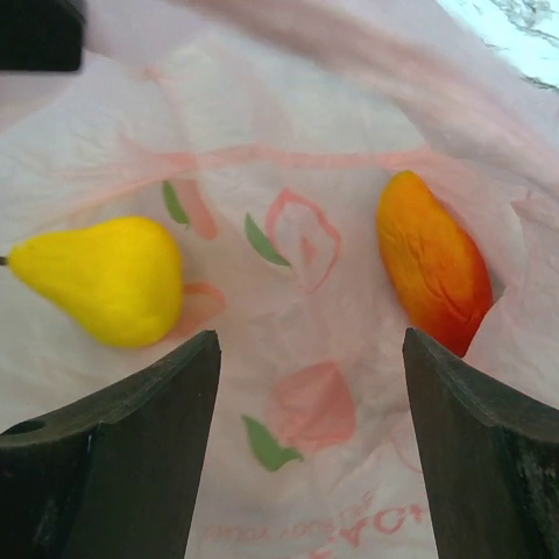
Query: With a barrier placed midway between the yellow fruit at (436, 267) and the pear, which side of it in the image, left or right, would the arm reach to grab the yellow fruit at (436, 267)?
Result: Right.
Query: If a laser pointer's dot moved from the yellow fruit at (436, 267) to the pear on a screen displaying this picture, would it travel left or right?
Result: Left.
